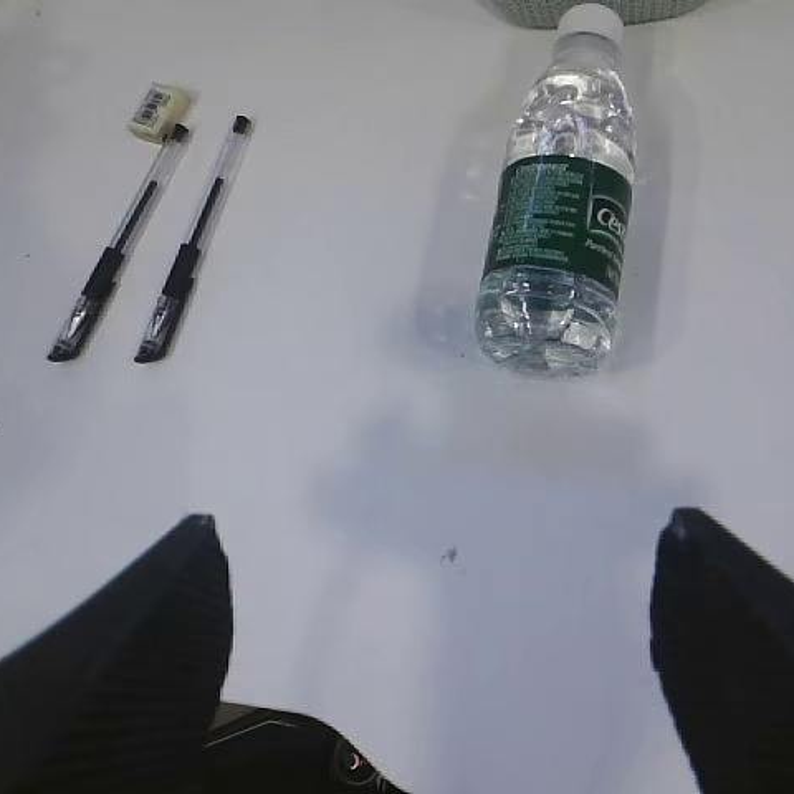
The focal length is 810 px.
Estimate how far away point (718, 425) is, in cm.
35.4
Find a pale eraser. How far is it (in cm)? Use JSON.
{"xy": [166, 103], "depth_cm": 46.8}
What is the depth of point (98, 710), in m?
0.078
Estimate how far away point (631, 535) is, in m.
0.347
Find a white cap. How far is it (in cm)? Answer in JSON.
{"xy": [611, 25], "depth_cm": 38.5}
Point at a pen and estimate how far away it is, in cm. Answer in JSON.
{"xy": [177, 290], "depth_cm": 43.0}
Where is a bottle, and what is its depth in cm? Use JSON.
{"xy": [556, 248], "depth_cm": 33.4}
